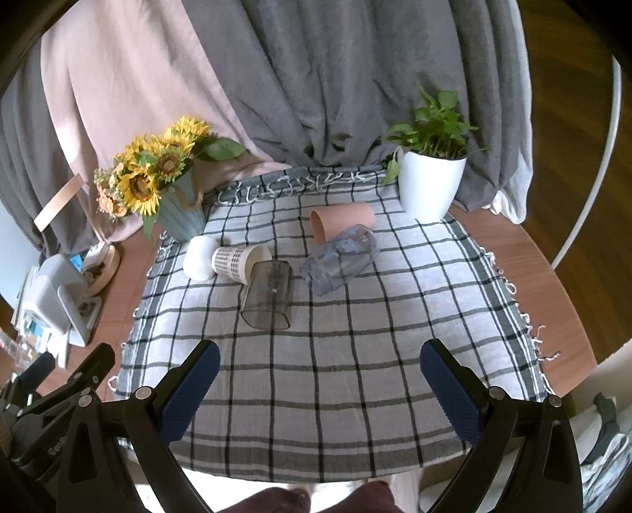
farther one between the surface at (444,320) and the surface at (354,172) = surface at (354,172)
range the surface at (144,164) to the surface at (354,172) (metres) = 0.47
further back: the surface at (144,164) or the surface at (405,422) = surface at (144,164)
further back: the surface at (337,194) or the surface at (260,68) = surface at (337,194)
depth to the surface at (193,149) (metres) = 0.41
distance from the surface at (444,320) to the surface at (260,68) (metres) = 0.55
